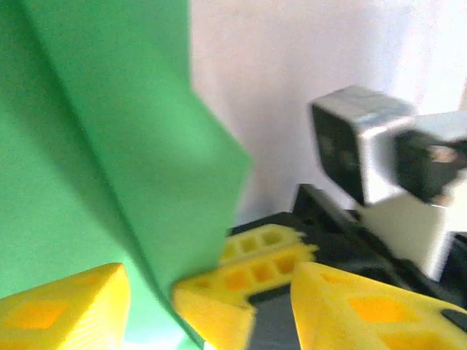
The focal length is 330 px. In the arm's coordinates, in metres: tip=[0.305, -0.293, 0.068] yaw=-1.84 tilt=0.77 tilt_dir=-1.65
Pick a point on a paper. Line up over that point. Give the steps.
Paper: at (64, 126)
Spot straight below the gripper: (127, 223)
Error right in the picture ≈ -0.015 m
Error up in the picture ≈ 0.039 m
Picture right, in the arm's axes = (cos(yaw), sin(yaw)) = (cos(-1.84), sin(-1.84)) = (-0.266, -0.964)
Picture up, in the arm's axes = (-sin(yaw), cos(yaw)) = (0.964, -0.266)
Move = error right × picture right + error up × picture up = -0.015 × (-0.266, -0.964) + 0.039 × (0.964, -0.266) = (0.042, 0.004) m
Goal = tip + move = (0.305, -0.293) + (0.042, 0.004) = (0.347, -0.289) m
Distance to move = √(0.042² + 0.004²) = 0.042 m
Lined up before the move (within 0.02 m)? 0.042 ≥ 0.02, so no
